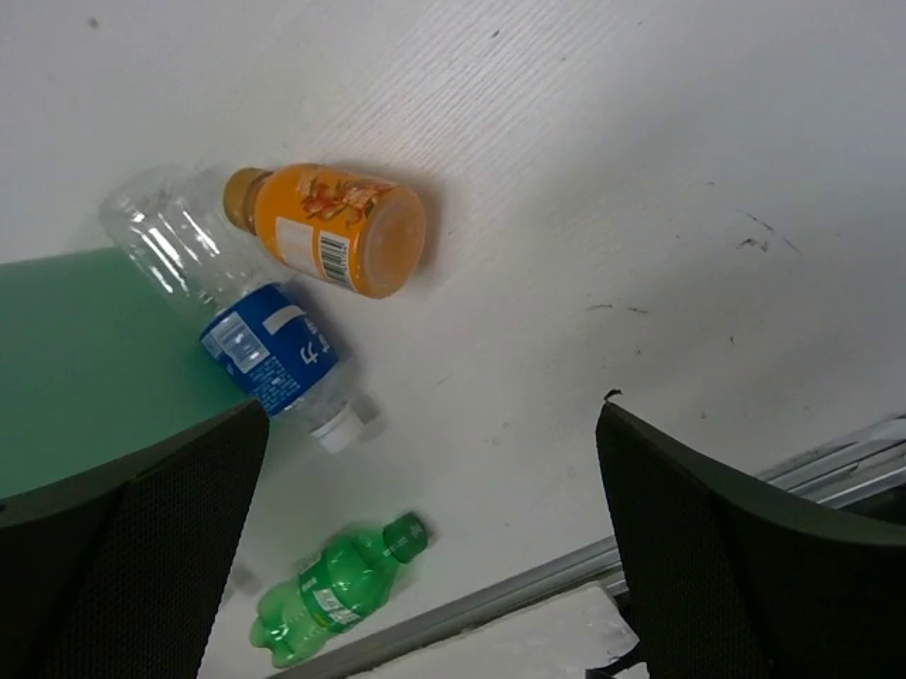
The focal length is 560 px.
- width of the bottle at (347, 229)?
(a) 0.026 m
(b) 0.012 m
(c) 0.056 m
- c
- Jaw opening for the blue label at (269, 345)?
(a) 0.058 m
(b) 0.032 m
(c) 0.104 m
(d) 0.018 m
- a
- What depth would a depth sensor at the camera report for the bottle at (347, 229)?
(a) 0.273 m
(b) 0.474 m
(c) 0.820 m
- a
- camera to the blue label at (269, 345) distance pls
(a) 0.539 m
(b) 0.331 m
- b
